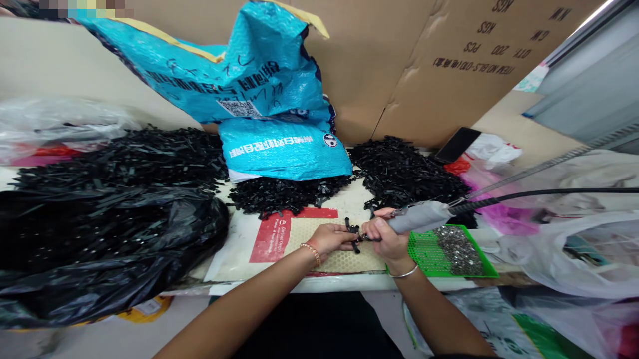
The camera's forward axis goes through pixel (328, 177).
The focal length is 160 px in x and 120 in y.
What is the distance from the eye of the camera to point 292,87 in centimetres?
33.7

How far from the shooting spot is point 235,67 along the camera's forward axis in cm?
24.4

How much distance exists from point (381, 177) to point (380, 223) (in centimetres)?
31.5

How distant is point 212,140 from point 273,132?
0.947ft

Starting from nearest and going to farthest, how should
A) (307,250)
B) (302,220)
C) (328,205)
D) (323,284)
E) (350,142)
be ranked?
(307,250) < (323,284) < (302,220) < (328,205) < (350,142)

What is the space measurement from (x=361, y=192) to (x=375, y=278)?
295mm

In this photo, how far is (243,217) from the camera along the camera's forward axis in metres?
0.421

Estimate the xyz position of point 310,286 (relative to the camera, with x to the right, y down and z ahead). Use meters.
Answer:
(-0.036, 0.294, 0.318)

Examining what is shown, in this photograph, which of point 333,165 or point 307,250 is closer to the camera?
point 307,250

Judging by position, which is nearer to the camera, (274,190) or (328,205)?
(274,190)

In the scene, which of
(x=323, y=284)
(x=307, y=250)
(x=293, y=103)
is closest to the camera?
(x=307, y=250)

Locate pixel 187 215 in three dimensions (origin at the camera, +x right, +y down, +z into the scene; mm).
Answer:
(-258, 92, 286)

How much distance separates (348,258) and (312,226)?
124 millimetres

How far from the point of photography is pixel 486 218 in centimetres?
44.5

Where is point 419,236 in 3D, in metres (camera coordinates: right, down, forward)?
(0.248, 0.211, 0.423)

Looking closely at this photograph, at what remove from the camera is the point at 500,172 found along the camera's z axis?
1.645ft

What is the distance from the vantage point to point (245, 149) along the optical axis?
395 mm

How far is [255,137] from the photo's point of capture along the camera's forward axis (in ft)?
1.296

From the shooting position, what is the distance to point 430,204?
0.206m

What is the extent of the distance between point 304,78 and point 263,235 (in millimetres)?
477

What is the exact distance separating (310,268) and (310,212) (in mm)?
190

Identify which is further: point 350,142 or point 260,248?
point 350,142

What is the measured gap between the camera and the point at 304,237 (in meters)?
0.378
